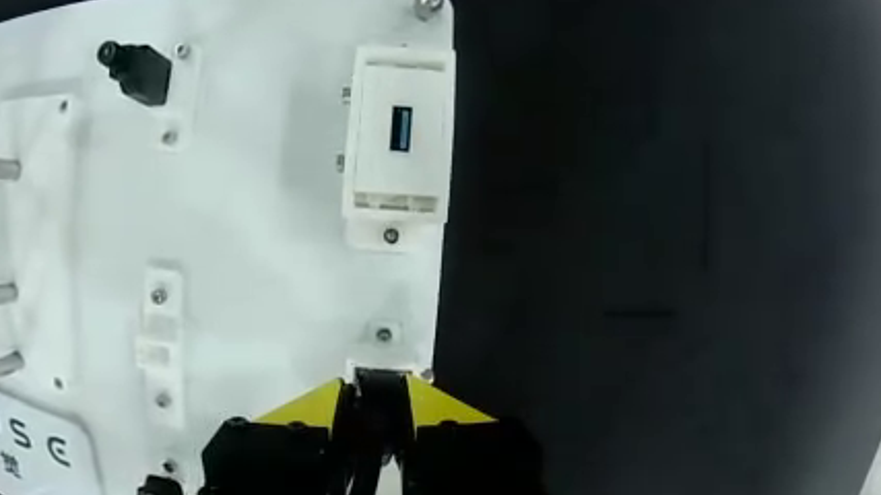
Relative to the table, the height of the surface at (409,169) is 2.7 cm.
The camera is 14.3 cm above the table.
